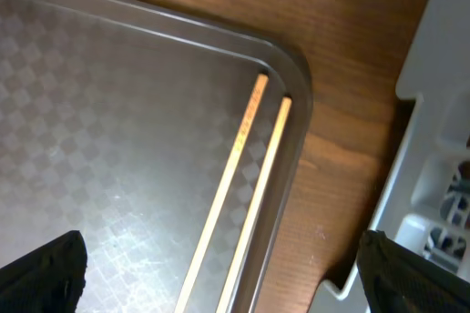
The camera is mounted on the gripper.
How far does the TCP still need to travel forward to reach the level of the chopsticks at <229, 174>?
0.129 metres
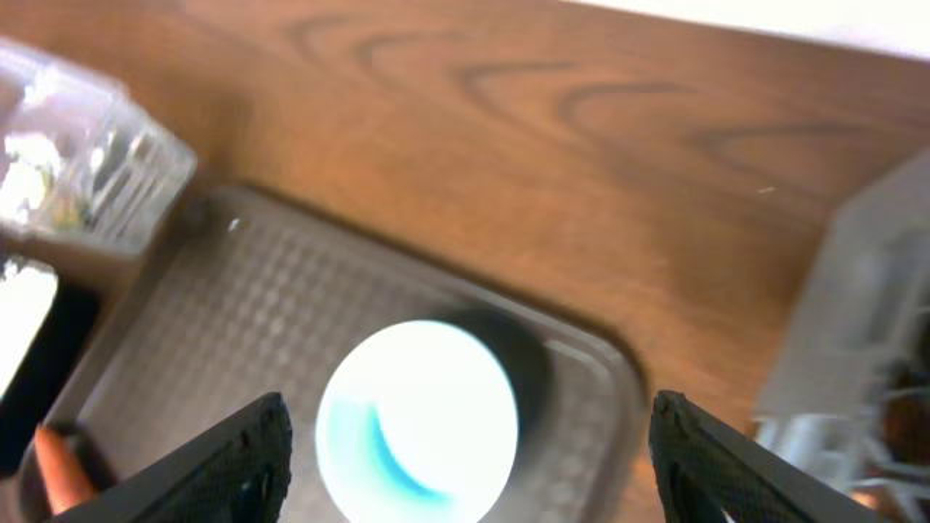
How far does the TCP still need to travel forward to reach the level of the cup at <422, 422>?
0.172 metres
